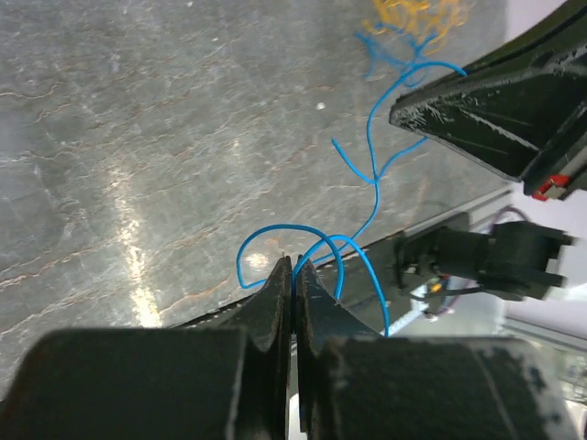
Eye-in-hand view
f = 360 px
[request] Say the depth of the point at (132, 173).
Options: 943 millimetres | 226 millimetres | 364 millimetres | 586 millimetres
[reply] 226 millimetres
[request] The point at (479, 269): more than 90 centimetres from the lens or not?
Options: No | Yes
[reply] No
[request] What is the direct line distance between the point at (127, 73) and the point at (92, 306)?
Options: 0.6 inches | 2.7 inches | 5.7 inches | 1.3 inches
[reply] 5.7 inches
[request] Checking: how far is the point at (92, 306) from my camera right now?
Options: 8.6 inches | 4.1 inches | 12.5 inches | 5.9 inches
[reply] 8.6 inches
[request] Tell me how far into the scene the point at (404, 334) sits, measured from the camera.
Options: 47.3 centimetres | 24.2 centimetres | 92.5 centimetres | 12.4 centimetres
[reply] 47.3 centimetres
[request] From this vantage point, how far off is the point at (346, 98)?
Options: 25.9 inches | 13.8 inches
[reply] 13.8 inches
